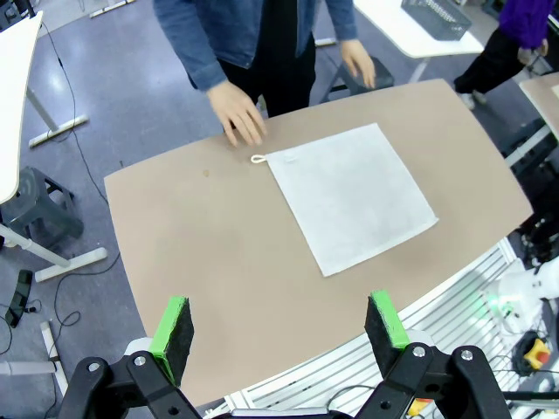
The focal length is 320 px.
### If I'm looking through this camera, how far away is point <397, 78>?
Approx. 7.3ft

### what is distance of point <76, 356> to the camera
Approx. 4.2ft

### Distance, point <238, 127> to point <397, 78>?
Approx. 6.6ft

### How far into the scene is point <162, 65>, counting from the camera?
Approx. 6.8ft

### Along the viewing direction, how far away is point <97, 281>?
Approx. 4.8ft

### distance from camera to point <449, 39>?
Approx. 3.7ft

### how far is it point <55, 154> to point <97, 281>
Approx. 3.2ft

